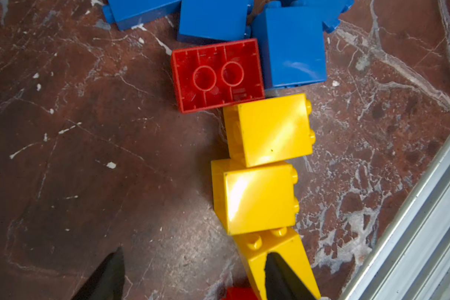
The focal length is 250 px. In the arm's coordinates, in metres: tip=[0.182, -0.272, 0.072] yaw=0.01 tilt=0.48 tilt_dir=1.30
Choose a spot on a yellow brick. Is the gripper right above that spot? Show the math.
Yellow brick: pixel (258, 249)
Where the gripper would land: (177, 208)
Error right in the picture ≈ 0.043 m
Error up in the picture ≈ -0.014 m
Picture right, in the arm's axes = (cos(yaw), sin(yaw)) = (cos(0.01), sin(0.01)) = (1.000, 0.010)
Picture up, in the arm's axes = (-sin(yaw), cos(yaw)) = (-0.010, 1.000)
Move = error right · picture right + error up · picture up = 0.043 · (1.000, 0.010) + (-0.014) · (-0.010, 1.000) = (0.043, -0.014) m
Target = tip + move = (0.182, -0.272) + (0.043, -0.014) = (0.225, -0.286) m
Distance to move = √(0.043² + (-0.014)²) = 0.045 m
Lined up (within 0.02 m)? 0.045 ≥ 0.02, so no
